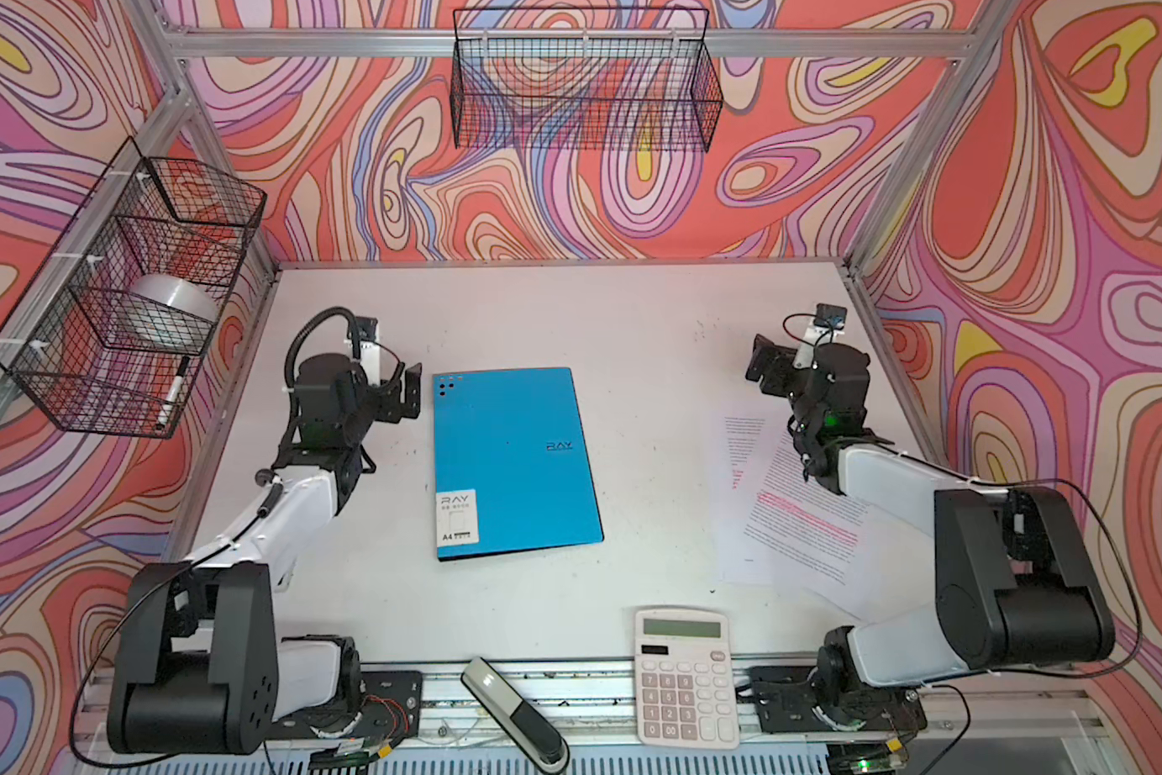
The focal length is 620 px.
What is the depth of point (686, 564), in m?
0.87
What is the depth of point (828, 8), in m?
0.92
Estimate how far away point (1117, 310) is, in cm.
71.1
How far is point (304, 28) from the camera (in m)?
0.92
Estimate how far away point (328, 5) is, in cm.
90.2
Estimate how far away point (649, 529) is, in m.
0.89
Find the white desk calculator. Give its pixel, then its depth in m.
(686, 689), 0.741 m
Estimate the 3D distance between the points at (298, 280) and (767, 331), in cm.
92.5
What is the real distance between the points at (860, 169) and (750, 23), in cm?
37.0
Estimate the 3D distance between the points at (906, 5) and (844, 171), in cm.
29.4
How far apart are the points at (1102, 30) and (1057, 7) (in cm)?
11.7
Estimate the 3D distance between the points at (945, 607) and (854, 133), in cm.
84.8
